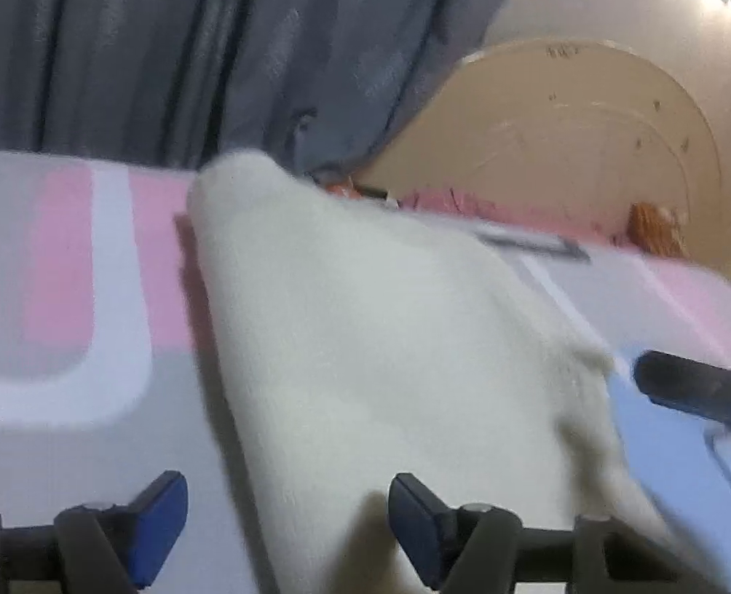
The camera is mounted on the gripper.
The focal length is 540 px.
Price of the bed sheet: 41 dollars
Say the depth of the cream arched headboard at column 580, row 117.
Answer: Somewhere near 1428 mm.
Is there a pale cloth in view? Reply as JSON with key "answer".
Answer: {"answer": "yes"}
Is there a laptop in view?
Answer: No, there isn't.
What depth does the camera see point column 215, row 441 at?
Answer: Its depth is about 173 mm.
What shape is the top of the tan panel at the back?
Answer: Its top is a rounded arch.
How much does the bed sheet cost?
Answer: 41 dollars
